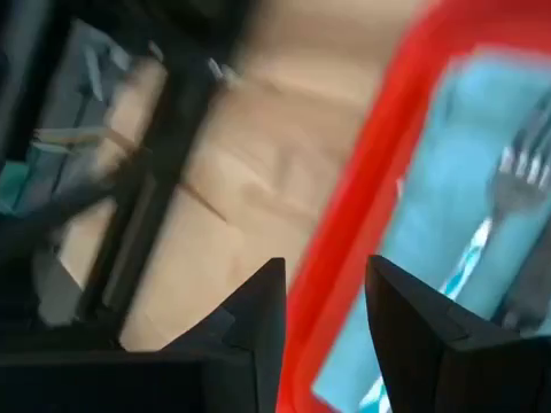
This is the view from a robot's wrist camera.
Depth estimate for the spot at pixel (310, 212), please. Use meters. Around 0.287 m.
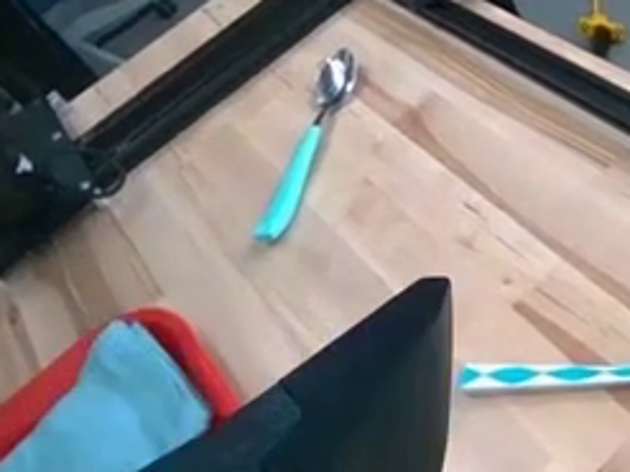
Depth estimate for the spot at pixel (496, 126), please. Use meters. Around 0.596 m.
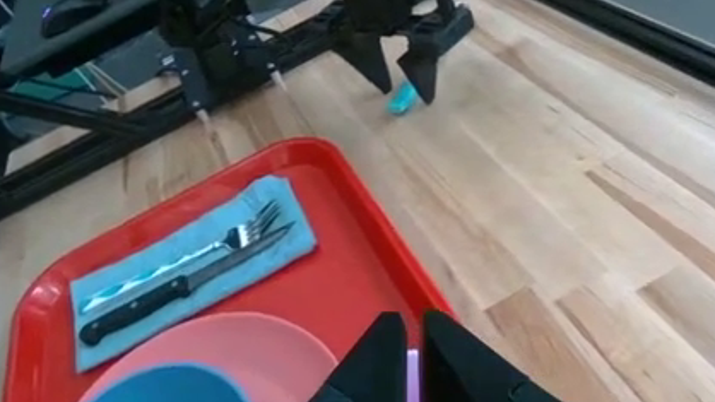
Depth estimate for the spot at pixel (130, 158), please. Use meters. Around 0.716 m.
